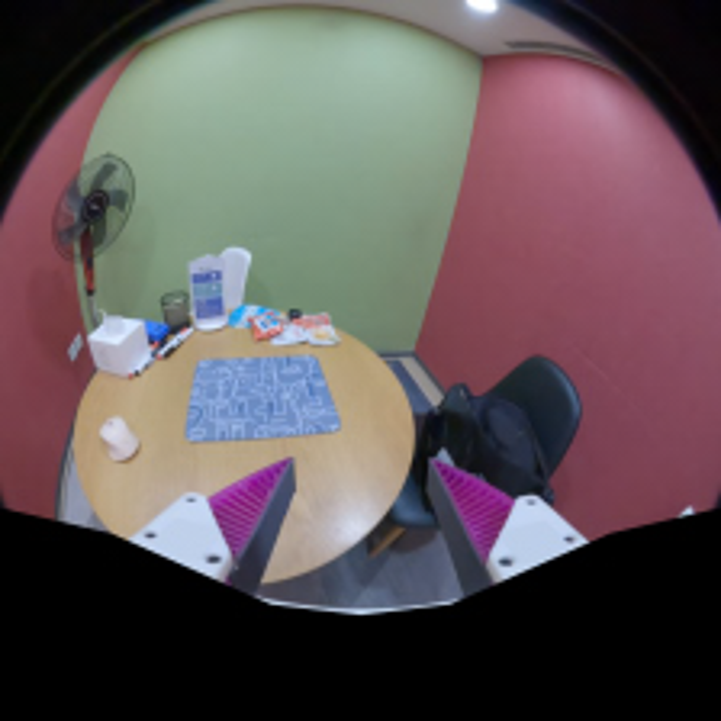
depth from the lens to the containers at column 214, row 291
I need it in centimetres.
67.8 centimeters, roughly.

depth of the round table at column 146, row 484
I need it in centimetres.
31.9 centimeters, roughly.

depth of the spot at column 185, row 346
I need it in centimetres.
64.1 centimeters, roughly.

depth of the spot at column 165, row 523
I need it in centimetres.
6.9 centimeters, roughly.

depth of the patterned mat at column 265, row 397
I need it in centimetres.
55.0 centimeters, roughly.

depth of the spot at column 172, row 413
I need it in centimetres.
45.8 centimeters, roughly.

